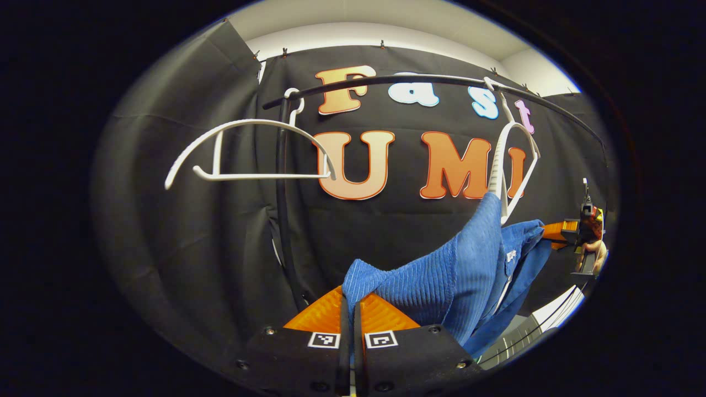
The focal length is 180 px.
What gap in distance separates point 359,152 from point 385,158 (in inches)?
4.02

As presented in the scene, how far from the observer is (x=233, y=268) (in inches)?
19.18

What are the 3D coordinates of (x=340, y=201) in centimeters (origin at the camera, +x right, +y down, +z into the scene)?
(-5.3, 0.5, 71.2)

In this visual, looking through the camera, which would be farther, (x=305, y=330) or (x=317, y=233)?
(x=317, y=233)

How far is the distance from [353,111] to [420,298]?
698 mm

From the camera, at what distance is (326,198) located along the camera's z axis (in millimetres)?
717

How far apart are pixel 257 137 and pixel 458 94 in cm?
90.2

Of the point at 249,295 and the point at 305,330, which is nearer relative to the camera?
the point at 305,330

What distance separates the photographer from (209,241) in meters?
0.407

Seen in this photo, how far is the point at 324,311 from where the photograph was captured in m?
0.090

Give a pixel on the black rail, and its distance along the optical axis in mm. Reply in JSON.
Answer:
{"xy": [419, 79], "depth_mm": 179}

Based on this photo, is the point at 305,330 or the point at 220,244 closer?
the point at 305,330

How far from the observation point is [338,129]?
633 mm

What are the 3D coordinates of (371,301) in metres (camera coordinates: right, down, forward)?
(0.013, 0.081, 0.106)

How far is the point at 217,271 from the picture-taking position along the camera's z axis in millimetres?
413

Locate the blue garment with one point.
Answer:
[441, 275]

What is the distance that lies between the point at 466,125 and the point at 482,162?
194 millimetres

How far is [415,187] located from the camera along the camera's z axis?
664mm

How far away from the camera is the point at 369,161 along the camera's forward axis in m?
0.654
